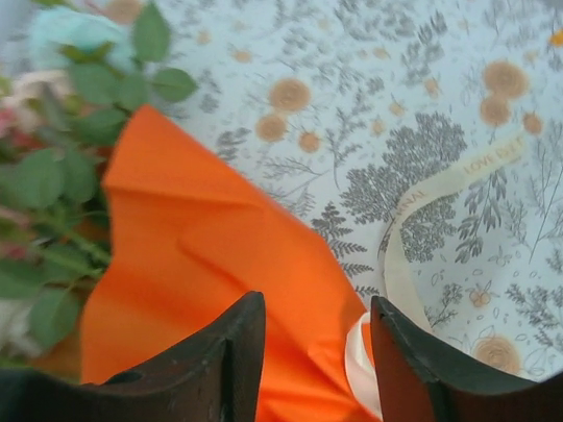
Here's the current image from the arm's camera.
**Question:** Within the frame, could more equal-width items be lined up side by side to the left of the flowers at [46, 188] than to its right?
**Answer:** No

**Question:** If the image centre were the origin and the x-axis pointed right, would the flowers at [46, 188]'s x value be negative or positive?
**Answer:** Negative

